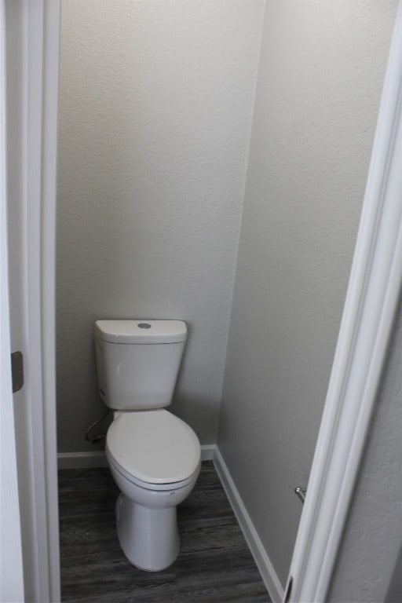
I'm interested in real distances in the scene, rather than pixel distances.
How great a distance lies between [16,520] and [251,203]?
1419 mm

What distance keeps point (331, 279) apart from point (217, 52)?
3.64ft

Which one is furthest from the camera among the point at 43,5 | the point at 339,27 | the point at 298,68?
the point at 298,68

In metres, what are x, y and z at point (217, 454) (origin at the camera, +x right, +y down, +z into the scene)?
(0.08, 0.77, 2.29)

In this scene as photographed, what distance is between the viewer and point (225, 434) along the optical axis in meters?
2.19

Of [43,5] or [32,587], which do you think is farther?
[32,587]

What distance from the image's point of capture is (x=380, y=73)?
1076mm

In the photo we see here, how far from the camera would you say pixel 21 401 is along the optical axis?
896 mm

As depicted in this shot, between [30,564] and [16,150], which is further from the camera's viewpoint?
[30,564]

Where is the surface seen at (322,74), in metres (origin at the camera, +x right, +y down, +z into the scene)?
(0.35, -0.66, 1.33)

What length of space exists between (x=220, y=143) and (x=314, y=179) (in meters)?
0.67

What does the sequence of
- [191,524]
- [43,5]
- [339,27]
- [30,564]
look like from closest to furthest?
[43,5] → [30,564] → [339,27] → [191,524]

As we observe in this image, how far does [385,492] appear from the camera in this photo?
0.60 m

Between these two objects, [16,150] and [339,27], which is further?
[339,27]

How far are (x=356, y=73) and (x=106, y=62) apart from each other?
3.24ft

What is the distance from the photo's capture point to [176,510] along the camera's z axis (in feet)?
6.22

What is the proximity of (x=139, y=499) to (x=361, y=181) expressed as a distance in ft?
4.09

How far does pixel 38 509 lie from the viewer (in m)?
0.99

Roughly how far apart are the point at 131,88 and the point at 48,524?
1.52 m

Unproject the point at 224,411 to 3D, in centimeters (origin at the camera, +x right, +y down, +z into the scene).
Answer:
(11, 53, 222)

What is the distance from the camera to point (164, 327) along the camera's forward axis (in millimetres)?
1977

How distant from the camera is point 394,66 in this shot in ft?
1.70

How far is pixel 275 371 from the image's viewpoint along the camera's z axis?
163 centimetres
